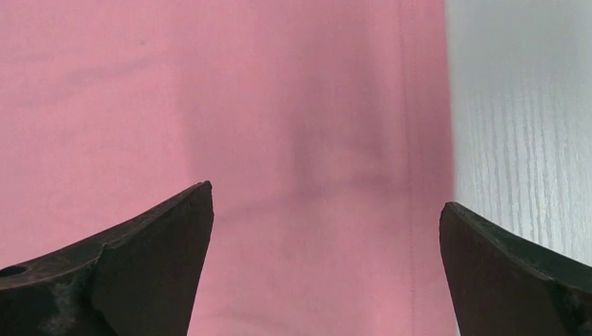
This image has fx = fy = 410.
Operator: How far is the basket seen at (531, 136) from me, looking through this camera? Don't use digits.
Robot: No basket in view.
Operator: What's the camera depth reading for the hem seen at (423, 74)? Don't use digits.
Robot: Twenty-one centimetres.
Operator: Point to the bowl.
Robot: Not in this picture.
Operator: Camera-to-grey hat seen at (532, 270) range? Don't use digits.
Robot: Can't see any grey hat.
